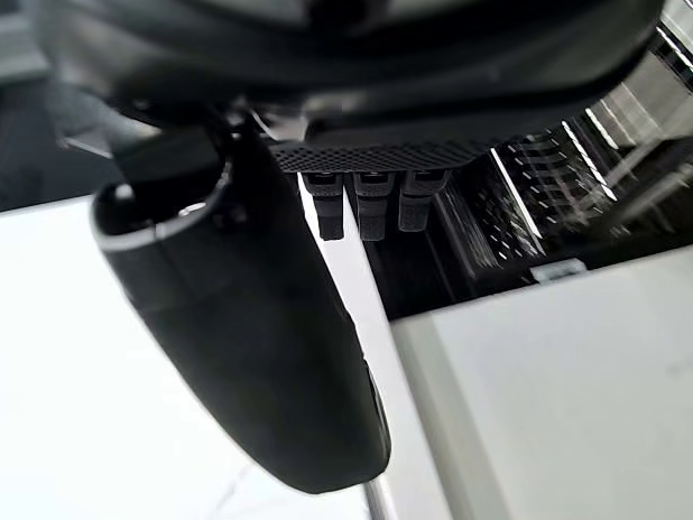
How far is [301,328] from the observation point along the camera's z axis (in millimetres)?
60

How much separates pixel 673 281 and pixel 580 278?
0.099m

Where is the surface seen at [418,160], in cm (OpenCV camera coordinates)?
(1.8, -2.5, 8.6)

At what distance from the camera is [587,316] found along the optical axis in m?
0.326

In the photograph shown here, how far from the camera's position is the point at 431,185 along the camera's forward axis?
13.3 centimetres

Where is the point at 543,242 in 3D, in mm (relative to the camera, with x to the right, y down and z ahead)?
(216, -19, 372)

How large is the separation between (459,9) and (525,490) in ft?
1.085

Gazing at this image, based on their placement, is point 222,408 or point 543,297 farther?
point 543,297

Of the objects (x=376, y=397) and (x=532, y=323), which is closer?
(x=376, y=397)

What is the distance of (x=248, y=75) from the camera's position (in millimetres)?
45

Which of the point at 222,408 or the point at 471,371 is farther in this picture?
the point at 471,371

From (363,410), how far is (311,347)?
1.00 inches

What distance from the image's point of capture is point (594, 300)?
334 mm

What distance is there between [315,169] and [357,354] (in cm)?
4.9

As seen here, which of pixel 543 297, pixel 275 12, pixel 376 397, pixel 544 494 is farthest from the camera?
pixel 543 297

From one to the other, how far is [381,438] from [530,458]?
26.0cm

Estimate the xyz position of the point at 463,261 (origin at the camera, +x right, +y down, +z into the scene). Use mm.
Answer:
(120, 2, 347)

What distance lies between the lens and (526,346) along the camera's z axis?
31.2 cm

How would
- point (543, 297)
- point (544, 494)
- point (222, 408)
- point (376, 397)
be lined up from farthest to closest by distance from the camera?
point (543, 297) > point (544, 494) > point (376, 397) > point (222, 408)

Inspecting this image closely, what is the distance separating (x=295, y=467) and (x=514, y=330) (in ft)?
0.975

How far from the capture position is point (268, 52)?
0.137 feet

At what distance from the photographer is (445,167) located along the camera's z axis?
94 millimetres

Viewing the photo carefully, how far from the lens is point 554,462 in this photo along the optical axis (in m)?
0.271
